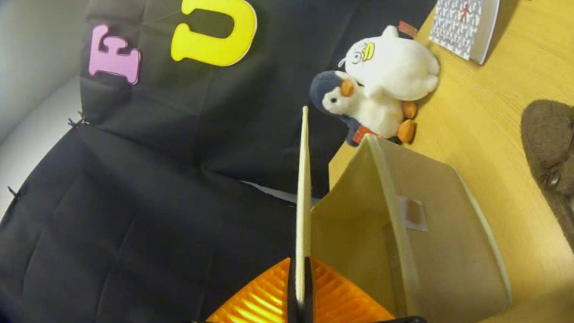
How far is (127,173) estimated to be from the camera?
0.930 metres

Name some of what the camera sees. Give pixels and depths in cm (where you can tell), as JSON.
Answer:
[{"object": "lid", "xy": [305, 197]}, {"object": "wooden table", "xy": [491, 107], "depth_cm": 27.2}, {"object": "storage box", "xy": [415, 243], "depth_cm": 17.5}]

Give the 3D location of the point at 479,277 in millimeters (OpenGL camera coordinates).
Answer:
(187, -132, -165)

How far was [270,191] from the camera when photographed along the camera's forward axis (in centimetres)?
112.5

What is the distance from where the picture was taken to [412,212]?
20.1 centimetres

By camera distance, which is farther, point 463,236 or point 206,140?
point 206,140

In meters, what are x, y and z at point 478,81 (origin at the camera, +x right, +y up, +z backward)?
(0.310, 0.153, -0.300)

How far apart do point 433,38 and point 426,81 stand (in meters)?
0.131

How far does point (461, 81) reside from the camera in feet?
1.123

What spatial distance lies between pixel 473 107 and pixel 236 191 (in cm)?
93.2

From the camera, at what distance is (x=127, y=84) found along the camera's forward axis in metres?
0.887

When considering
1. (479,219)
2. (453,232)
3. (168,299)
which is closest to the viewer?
(453,232)

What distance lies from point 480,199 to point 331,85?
345 millimetres

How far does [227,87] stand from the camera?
2.817 ft

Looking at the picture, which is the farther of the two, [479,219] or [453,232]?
[479,219]

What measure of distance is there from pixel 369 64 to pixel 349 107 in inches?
4.19

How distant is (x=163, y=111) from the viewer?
95.0 cm

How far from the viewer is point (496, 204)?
0.763 feet
